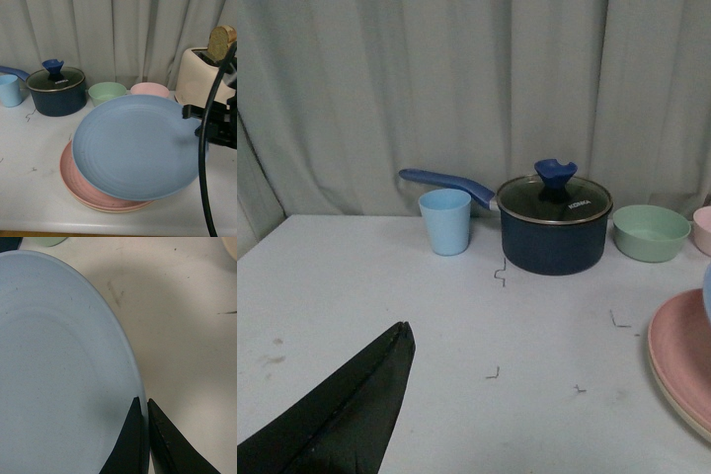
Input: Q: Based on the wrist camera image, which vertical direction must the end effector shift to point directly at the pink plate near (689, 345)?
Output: down
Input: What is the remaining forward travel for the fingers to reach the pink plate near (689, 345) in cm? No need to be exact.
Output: 24 centimeters
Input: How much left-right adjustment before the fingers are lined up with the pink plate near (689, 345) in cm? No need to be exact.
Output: right: 17 centimeters
